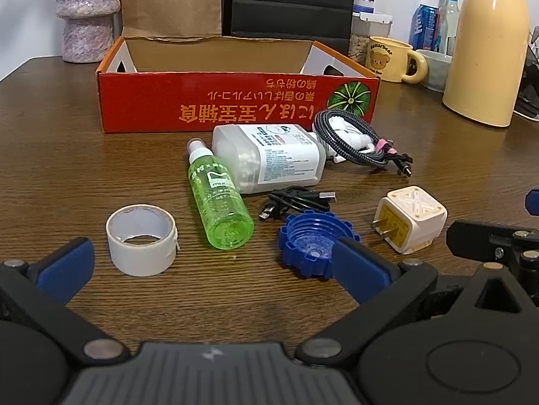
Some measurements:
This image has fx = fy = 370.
What width must the gripper clear to close on the green spray bottle? No need to be exact.
0.03 m
If I drew a straight line from the green spray bottle located at (228, 224) to the white tape roll located at (139, 260), how long would it be? No need to be exact.
0.06 m
I'm about to grab the white tape roll. How wide is it? No need to be exact.
0.04 m
